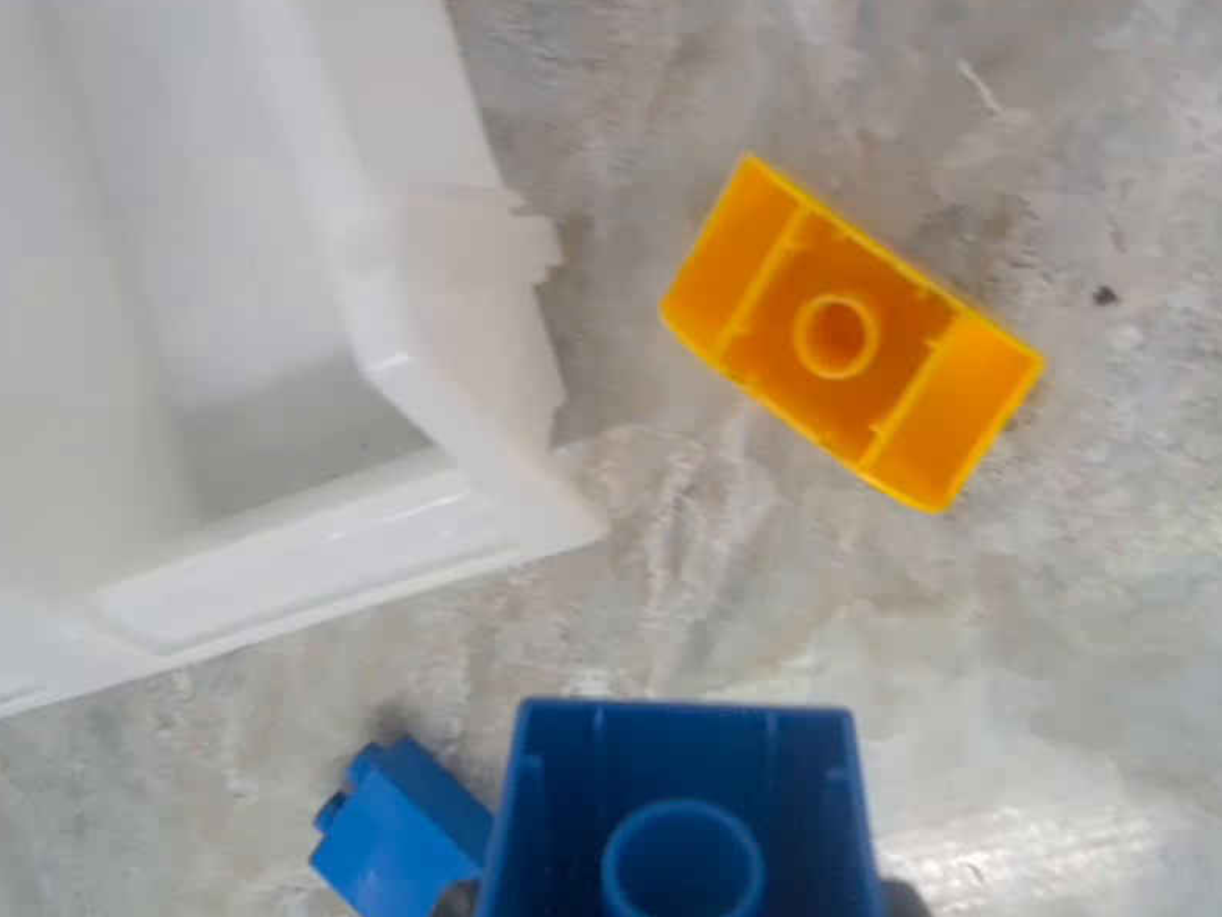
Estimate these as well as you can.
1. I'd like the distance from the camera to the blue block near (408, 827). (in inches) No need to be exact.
9 inches
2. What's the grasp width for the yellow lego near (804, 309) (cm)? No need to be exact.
3 centimetres
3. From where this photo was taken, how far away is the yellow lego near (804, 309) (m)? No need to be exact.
0.18 metres
